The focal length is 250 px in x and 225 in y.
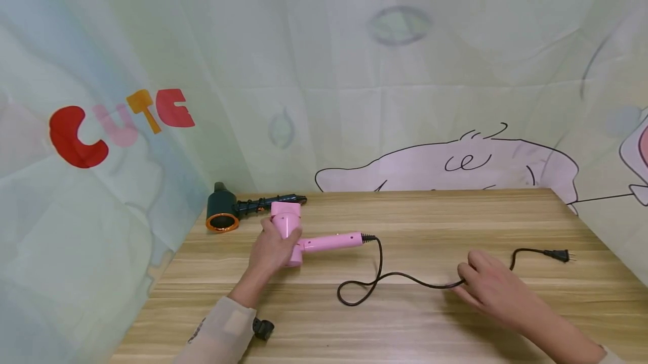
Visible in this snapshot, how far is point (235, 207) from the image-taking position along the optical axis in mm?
635

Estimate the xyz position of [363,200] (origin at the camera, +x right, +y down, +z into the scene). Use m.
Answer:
(0.086, 0.057, 0.708)

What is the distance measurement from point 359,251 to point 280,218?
0.202m

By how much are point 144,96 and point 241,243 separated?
411 mm

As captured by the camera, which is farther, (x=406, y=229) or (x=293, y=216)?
(x=406, y=229)

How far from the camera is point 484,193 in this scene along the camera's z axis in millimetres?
709

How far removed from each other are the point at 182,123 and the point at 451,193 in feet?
2.414

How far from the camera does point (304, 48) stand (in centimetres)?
47.4

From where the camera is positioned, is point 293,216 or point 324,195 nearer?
point 293,216

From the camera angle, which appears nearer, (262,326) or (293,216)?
(262,326)

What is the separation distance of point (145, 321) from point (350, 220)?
48.0 cm

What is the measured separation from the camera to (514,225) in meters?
0.616

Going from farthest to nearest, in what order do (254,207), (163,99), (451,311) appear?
(254,207) → (163,99) → (451,311)

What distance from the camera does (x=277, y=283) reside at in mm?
524

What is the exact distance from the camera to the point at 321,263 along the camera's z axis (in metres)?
0.559

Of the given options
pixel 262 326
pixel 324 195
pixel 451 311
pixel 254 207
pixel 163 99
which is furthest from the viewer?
pixel 324 195

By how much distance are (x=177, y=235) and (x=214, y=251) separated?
0.331ft

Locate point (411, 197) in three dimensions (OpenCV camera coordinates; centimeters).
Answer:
(22.5, 4.8, 71.5)

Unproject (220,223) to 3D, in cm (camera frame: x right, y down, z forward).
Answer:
(-28.0, 11.2, 60.9)

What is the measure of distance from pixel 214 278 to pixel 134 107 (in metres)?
0.416

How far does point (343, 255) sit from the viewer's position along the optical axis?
574 mm

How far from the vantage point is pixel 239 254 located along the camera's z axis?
1.914 ft

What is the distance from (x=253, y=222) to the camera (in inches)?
25.88
